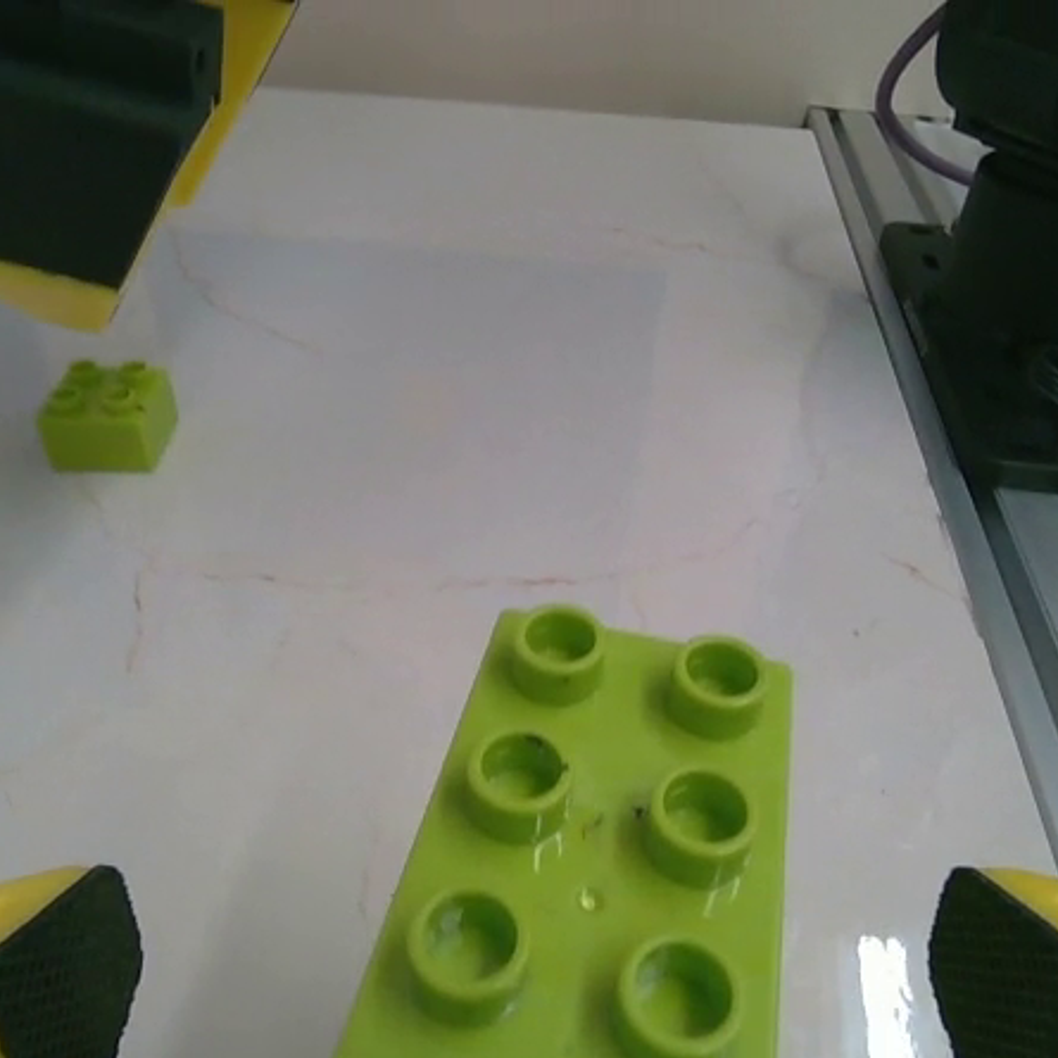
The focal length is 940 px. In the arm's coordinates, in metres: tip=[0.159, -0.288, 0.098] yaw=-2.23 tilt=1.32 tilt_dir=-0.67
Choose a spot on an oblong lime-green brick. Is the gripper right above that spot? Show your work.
Oblong lime-green brick: pixel (590, 904)
Going straight down, the gripper lands at: (535, 917)
Error right in the picture ≈ 0.004 m
Error up in the picture ≈ -0.008 m
Picture right, in the arm's axes = (cos(yaw), sin(yaw)) = (cos(-2.23), sin(-2.23)) = (-0.612, -0.790)
Picture up, in the arm's axes = (-sin(yaw), cos(yaw)) = (0.790, -0.612)
Move = error right × picture right + error up × picture up = 0.004 × (-0.612, -0.790) + (-0.008) × (0.790, -0.612) = (-0.009, 0.002) m
Target = tip + move = (0.159, -0.288) + (-0.009, 0.002) = (0.150, -0.286) m
Length of the move = √((-0.009)² + 0.002²) = 0.009 m
Lined up (within 0.02 m)? 0.009 < 0.02, so yes
